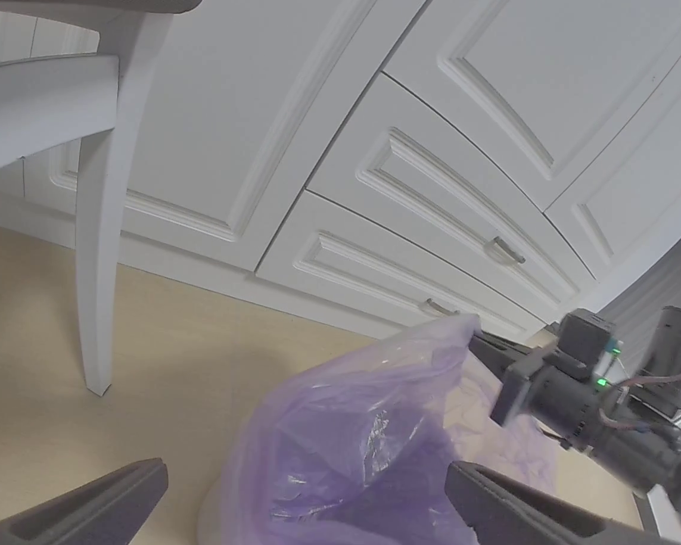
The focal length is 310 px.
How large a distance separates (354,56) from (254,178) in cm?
20.0

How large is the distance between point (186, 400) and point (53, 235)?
36.6 centimetres

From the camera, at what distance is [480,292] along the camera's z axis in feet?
2.14

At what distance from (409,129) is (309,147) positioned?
0.13 meters

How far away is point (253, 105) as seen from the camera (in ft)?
1.13

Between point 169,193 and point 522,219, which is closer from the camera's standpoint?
point 169,193

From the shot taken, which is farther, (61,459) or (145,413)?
(145,413)

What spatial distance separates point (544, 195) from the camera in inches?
19.70

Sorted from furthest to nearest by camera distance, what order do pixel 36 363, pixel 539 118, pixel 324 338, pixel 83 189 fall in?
pixel 324 338 > pixel 539 118 > pixel 36 363 > pixel 83 189

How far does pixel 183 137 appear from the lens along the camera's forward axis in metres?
0.35

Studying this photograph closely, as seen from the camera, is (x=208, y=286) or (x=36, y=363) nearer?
(x=36, y=363)

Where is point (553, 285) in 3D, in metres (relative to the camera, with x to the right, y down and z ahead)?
(0.521, 0.017, 0.680)

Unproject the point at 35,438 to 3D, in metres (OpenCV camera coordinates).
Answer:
(-0.351, 0.182, 0.220)

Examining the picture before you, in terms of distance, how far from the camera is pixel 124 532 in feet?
0.17

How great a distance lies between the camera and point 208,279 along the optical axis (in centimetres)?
52.2

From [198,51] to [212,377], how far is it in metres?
0.44

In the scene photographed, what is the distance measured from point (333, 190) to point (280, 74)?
17.3 cm

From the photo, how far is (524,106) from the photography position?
1.281 feet

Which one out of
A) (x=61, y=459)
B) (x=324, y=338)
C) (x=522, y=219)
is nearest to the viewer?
(x=61, y=459)

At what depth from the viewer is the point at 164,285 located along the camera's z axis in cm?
49.2

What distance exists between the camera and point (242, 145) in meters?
0.38

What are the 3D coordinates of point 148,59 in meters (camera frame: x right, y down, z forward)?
(-0.096, -0.116, 0.128)

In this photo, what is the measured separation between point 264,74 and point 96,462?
1.630 ft
